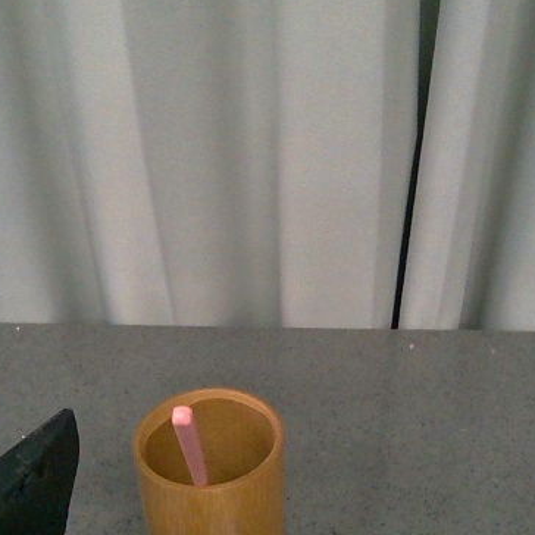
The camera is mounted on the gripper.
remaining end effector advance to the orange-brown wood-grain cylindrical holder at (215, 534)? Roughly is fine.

5 inches

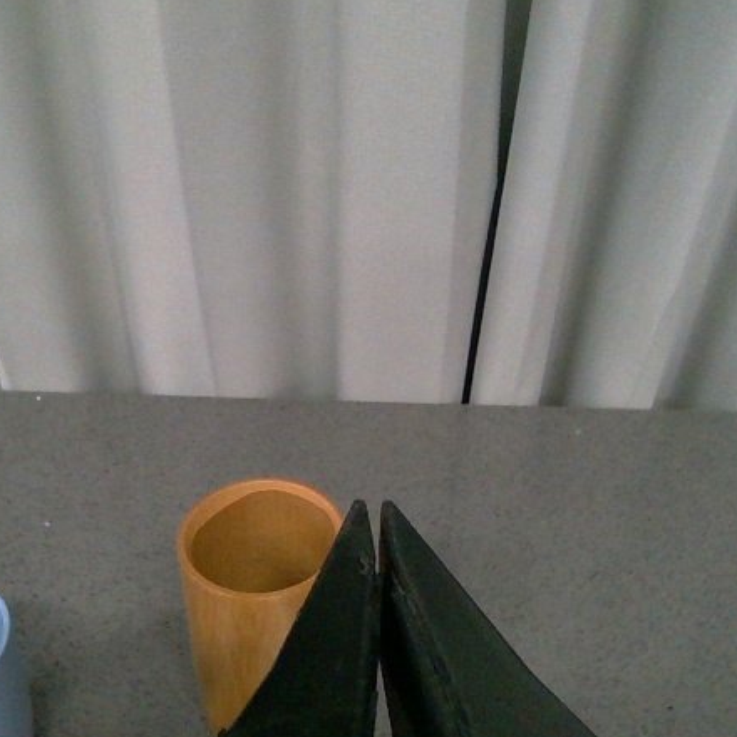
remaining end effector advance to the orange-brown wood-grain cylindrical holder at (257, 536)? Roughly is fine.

8 inches

